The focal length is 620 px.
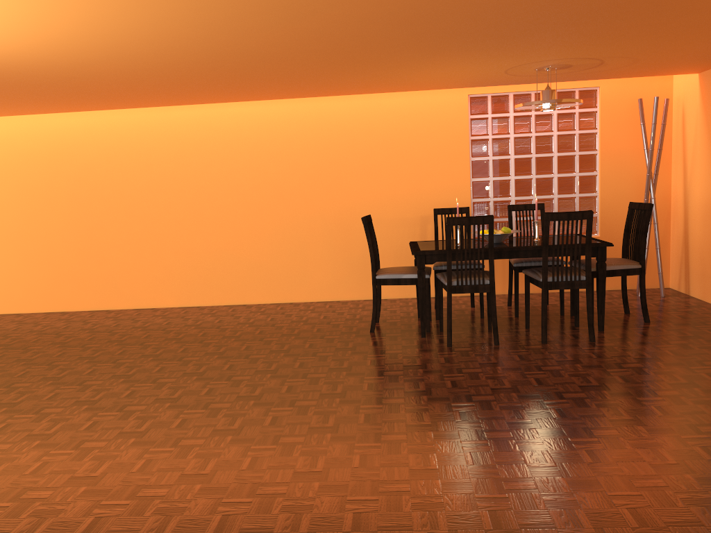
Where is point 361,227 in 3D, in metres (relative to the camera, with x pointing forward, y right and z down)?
(5.38, 0.05, -0.34)

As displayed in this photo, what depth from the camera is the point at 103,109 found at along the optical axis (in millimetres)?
4895

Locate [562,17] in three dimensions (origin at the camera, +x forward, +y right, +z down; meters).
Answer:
(2.73, 0.92, -1.11)

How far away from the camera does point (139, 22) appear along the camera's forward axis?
247cm

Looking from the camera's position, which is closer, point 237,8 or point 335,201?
point 237,8

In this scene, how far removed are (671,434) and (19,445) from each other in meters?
2.67

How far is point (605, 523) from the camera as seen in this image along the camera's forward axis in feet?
5.95

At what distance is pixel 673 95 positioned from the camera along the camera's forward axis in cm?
507

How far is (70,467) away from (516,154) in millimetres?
4143

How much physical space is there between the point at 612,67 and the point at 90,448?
3880 millimetres

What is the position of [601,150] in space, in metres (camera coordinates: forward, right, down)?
(5.17, 2.06, -0.98)

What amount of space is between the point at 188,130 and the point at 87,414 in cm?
306

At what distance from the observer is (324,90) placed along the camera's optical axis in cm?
452

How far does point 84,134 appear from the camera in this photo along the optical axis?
5.41 m

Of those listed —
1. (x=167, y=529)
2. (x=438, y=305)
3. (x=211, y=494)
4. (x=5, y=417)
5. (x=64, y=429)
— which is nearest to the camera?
(x=167, y=529)

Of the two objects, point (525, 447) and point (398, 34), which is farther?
point (398, 34)

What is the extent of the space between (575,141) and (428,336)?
2.33 m

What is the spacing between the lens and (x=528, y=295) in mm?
4113

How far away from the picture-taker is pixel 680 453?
2.23 meters

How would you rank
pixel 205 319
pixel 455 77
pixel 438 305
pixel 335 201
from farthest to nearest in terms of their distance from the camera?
1. pixel 335 201
2. pixel 205 319
3. pixel 438 305
4. pixel 455 77

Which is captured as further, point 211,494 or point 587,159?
point 587,159

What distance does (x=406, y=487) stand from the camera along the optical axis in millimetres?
2090

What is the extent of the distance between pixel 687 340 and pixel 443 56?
86.9 inches
